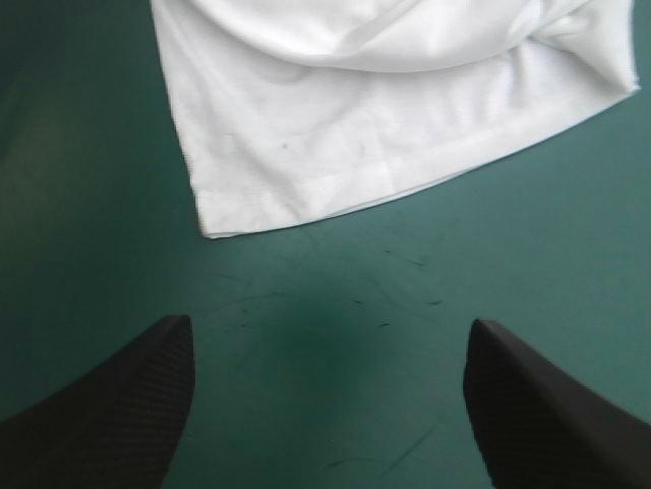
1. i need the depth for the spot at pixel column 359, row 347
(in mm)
282 millimeters
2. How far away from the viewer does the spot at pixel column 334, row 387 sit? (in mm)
278 millimeters
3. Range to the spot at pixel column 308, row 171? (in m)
0.293 meters
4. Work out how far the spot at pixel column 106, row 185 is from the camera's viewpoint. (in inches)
11.6 inches
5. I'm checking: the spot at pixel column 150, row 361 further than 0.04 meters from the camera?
yes
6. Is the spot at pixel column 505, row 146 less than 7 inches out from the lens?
no
